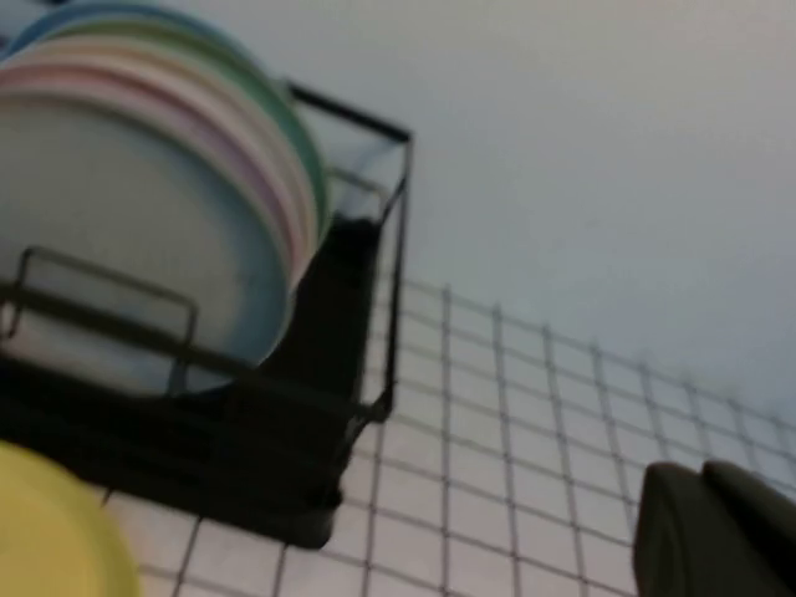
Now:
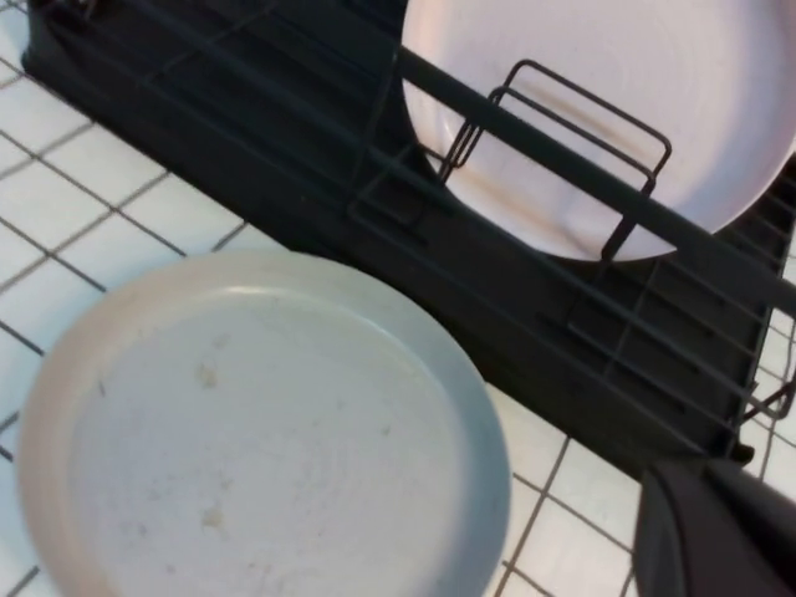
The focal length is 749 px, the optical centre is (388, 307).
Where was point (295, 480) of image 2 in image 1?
out of view
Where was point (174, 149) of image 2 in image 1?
out of view
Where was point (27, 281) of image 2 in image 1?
out of view
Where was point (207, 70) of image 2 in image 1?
out of view
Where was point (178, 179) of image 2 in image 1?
out of view
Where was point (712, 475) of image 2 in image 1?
on the gripper
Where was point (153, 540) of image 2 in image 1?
out of view
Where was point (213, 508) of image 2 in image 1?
out of view
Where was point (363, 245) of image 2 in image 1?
out of view
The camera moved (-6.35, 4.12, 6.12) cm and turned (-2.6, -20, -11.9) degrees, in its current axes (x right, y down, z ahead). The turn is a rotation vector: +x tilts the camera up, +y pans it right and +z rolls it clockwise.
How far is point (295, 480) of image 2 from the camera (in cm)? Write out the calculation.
In image 1: out of view, so can't triangulate
Depth ≈ 30.5 cm
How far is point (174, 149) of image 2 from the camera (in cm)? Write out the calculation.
In image 1: out of view, so can't triangulate
Depth ≈ 39.6 cm
